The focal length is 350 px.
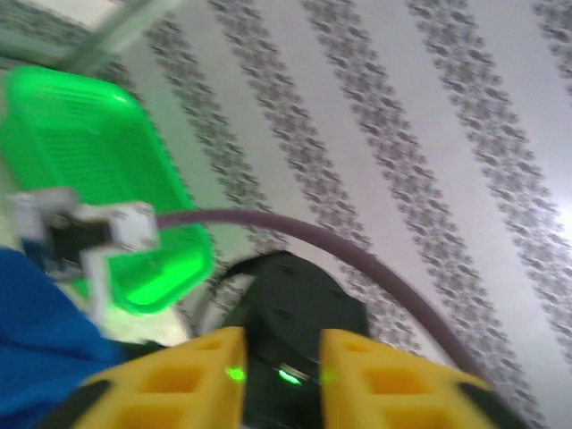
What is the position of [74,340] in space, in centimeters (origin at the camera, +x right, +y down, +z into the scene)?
(-9.1, 5.5, 15.4)

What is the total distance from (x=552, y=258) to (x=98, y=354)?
620 millimetres

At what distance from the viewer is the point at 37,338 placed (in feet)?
0.47

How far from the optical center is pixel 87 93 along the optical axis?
56.3 cm

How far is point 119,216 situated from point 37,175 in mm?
396

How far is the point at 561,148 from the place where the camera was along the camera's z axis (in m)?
0.49

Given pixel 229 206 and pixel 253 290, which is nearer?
pixel 253 290

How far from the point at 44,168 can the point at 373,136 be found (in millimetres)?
467

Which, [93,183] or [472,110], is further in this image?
[93,183]

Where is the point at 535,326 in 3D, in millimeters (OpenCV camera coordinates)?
(410, 175, 557)

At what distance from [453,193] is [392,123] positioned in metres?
0.14

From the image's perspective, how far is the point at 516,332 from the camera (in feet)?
1.86

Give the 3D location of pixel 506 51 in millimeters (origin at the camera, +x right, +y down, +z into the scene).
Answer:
(318, -234, 489)

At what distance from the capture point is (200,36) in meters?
0.61

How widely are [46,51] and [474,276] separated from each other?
0.83 meters

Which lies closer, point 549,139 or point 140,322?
point 549,139

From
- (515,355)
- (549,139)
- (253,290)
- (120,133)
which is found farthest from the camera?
(120,133)

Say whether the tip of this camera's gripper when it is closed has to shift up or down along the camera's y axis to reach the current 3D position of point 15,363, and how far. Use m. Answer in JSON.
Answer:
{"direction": "down", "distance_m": 0.022}

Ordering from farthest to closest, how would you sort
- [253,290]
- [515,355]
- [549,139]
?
1. [515,355]
2. [549,139]
3. [253,290]

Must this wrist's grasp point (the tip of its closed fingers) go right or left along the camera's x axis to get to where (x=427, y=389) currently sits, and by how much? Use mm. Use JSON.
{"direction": "right", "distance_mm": 26}

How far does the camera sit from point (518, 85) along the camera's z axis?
0.49 metres

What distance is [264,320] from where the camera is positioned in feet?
0.44

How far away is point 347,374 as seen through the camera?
0.07 meters

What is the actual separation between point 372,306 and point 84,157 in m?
0.57

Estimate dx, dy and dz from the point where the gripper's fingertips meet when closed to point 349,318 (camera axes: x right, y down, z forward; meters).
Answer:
(0.031, 0.012, 0.067)

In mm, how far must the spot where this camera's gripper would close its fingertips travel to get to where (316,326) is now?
56

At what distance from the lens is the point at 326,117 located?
577 mm
